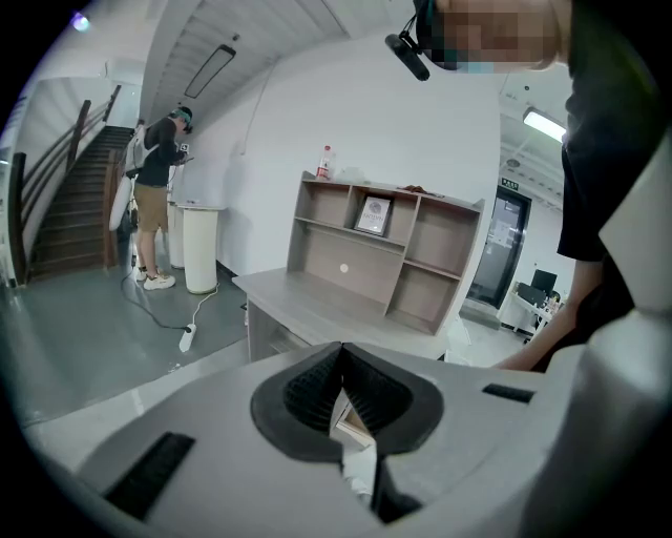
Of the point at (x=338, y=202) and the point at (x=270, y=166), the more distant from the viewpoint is the point at (x=270, y=166).
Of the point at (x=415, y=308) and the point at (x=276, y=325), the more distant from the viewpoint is the point at (x=276, y=325).
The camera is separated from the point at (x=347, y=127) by 738 mm.
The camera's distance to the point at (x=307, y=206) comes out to 882 mm.
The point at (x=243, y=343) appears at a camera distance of 837 mm.
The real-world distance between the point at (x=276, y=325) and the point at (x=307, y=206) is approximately 761 mm.
